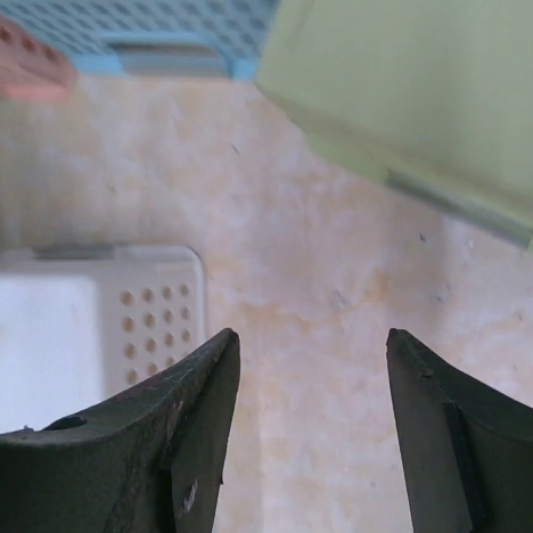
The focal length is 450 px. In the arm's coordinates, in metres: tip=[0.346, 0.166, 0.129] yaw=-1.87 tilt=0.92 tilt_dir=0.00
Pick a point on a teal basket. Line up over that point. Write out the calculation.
Teal basket: at (123, 37)
Where the gripper would land: (389, 310)
Offset right in the picture ≈ -0.152 m
Offset up in the picture ≈ 0.160 m
Picture right, in the arm's axes = (cos(yaw), sin(yaw)) = (cos(-1.87), sin(-1.87)) = (-0.295, -0.956)
Picture up, in the arm's axes = (-sin(yaw), cos(yaw)) = (0.956, -0.295)
Move = offset right × picture right + offset up × picture up = -0.152 × (-0.295, -0.956) + 0.160 × (0.956, -0.295) = (0.198, 0.098) m
New position = tip + move = (0.346, 0.166) + (0.198, 0.098) = (0.544, 0.264) m
Length of the move = √(0.198² + 0.098²) = 0.221 m
Lined up already (within 0.02 m)? 0.221 ≥ 0.02, so no
